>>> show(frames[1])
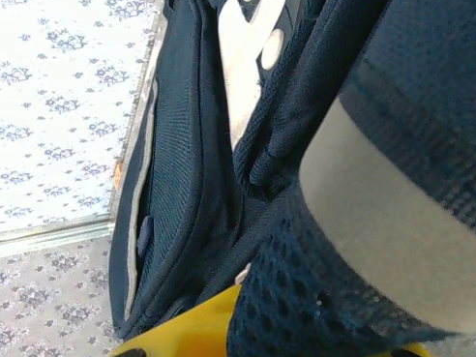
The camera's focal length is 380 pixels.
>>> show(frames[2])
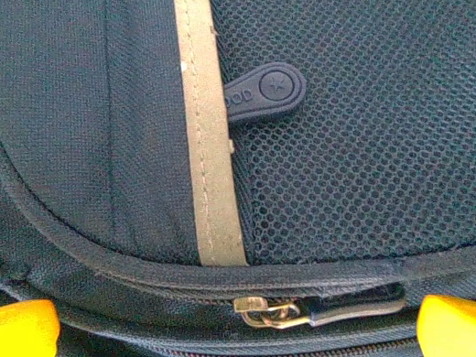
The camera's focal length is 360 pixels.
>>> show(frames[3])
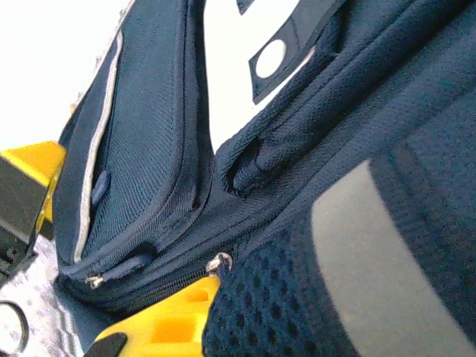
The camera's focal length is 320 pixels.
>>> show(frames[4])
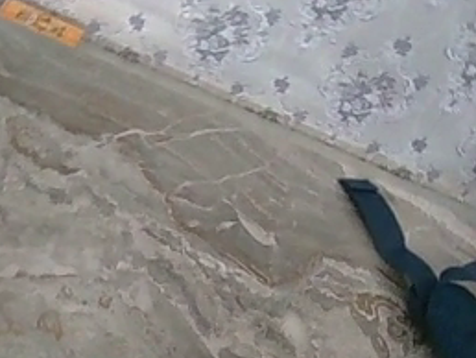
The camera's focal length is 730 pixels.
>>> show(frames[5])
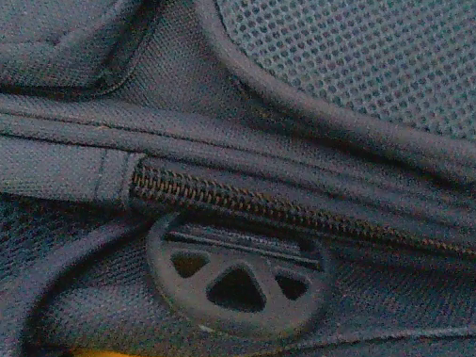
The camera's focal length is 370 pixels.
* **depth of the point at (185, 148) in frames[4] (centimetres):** 48.1
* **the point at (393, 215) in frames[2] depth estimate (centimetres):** 10.3
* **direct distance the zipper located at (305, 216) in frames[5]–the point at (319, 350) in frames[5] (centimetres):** 2.7
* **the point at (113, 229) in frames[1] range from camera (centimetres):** 88.7
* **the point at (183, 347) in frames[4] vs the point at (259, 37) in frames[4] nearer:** point at (183, 347) in frames[4]
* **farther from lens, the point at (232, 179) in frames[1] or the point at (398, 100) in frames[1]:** point at (232, 179) in frames[1]
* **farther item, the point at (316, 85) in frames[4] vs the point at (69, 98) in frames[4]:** point at (316, 85) in frames[4]
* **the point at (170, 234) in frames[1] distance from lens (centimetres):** 16.8
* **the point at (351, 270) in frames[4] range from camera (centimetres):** 47.0
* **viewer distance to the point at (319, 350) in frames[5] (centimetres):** 5.5
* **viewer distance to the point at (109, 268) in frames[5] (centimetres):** 6.6
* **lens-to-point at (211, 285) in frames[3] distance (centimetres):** 8.4
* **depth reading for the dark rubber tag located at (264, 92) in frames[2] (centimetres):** 11.0
